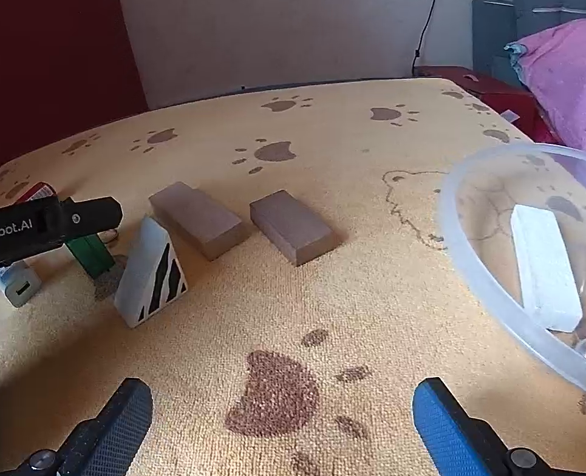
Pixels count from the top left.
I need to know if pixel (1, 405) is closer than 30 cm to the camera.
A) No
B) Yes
B)
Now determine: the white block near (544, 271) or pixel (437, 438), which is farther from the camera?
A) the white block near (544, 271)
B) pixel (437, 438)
A)
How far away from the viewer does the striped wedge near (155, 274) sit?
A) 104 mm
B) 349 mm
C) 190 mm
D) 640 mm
C)
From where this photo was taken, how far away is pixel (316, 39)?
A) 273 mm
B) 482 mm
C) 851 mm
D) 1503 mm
D)
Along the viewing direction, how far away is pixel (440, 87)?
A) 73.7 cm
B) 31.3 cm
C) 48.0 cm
C)
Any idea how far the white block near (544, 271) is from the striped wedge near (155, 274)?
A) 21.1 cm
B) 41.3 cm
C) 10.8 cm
A)
